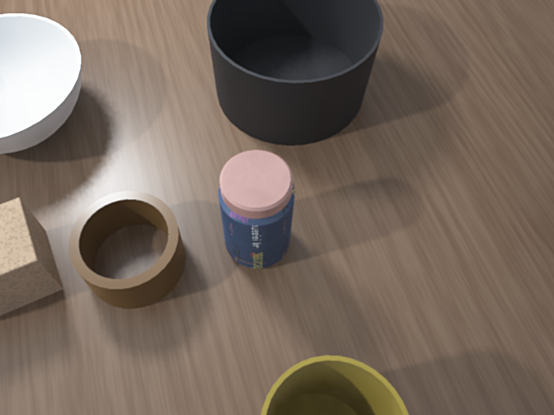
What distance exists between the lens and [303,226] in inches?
19.28

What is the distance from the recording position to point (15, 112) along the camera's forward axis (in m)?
0.547

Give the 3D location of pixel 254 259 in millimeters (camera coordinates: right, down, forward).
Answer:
(-20, 45, 444)

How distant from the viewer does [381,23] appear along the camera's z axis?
0.494 m

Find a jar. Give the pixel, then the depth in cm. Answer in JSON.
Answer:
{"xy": [256, 207], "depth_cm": 37.4}

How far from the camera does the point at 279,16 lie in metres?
0.591

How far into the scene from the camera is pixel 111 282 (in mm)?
405

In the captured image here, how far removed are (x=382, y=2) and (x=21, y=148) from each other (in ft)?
1.522

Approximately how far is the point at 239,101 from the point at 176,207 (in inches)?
4.78

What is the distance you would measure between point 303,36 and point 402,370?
0.393 meters

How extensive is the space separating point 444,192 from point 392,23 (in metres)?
0.243

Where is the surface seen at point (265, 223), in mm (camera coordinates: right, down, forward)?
(-9, 12, 390)

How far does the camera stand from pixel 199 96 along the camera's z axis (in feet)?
1.866

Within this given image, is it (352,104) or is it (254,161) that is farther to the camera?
(352,104)

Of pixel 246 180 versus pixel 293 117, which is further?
pixel 293 117

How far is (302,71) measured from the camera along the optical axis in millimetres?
586

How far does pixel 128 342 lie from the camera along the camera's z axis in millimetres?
429
